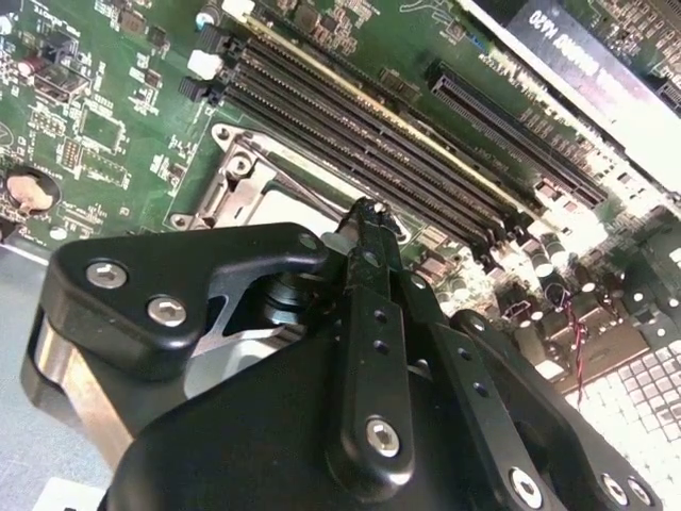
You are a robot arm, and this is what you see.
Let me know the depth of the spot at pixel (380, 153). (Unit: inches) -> approx. 6.8 inches
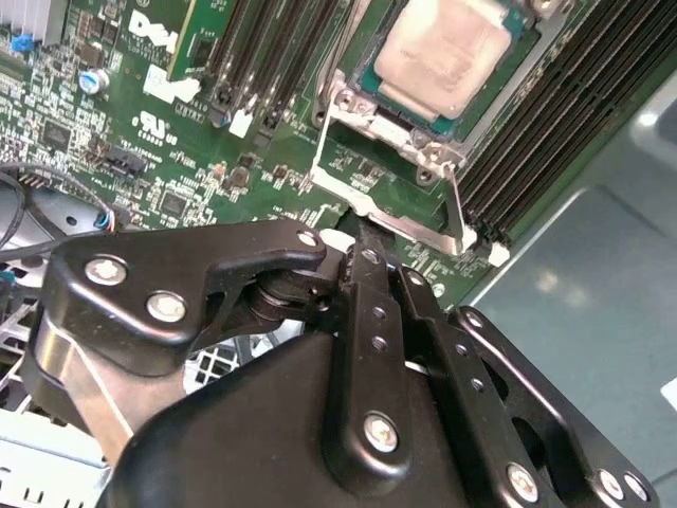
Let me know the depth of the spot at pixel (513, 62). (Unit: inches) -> approx. 6.7 inches
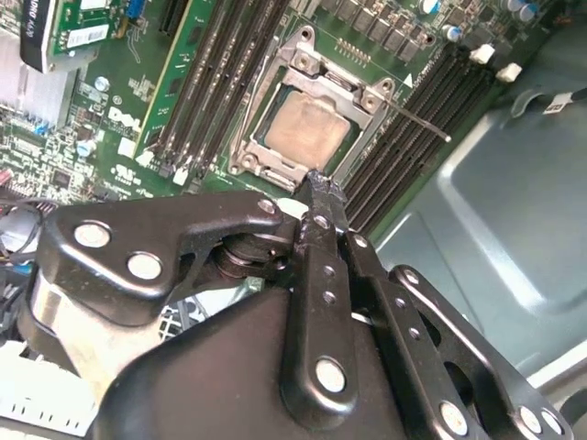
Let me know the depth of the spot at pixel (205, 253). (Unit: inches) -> approx. 3.8 inches
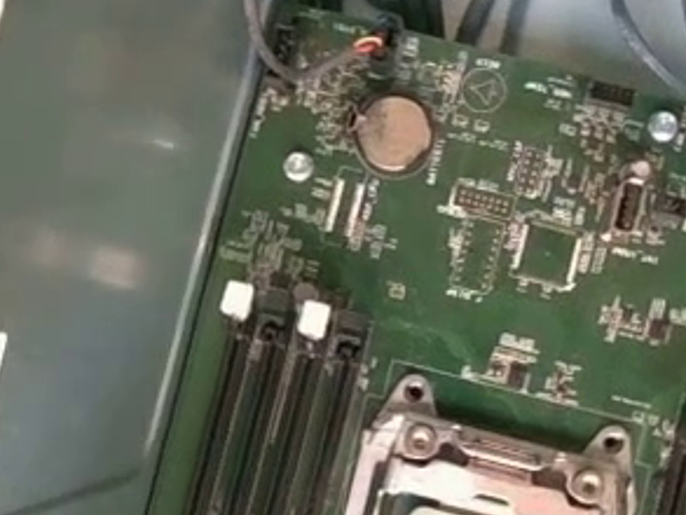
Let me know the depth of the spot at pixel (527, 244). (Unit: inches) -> approx. 9.9 inches
